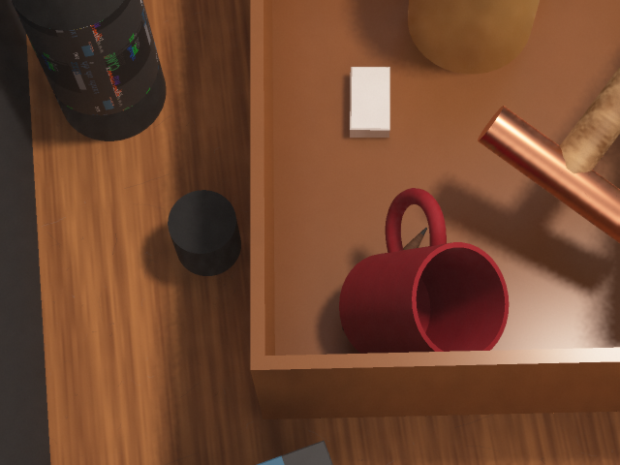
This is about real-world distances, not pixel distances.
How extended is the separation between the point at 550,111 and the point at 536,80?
1.02 inches

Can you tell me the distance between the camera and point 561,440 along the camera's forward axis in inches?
30.75

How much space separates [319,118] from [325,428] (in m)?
0.219

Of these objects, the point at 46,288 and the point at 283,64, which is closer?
the point at 46,288

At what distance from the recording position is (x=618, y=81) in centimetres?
74.0

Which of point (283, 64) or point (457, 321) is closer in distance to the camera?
point (457, 321)

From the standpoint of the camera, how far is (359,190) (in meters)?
0.844

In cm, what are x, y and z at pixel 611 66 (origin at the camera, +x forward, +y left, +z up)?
(87.5, -21.4, 11.8)

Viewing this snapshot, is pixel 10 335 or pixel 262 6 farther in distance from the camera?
pixel 262 6

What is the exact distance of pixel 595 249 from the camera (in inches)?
32.46

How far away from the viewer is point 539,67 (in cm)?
87.6

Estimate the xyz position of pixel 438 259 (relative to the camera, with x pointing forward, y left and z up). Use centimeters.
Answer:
(76.8, -8.0, -1.7)

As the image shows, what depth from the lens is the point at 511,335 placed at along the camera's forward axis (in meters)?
0.804

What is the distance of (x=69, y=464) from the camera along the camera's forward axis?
0.783m

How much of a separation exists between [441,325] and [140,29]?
0.267 m

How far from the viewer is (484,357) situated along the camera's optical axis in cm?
67.8

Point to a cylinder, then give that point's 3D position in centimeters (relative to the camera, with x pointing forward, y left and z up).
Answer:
(204,232), at (79.2, 6.7, 0.0)

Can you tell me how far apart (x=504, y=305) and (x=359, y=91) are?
0.202 m
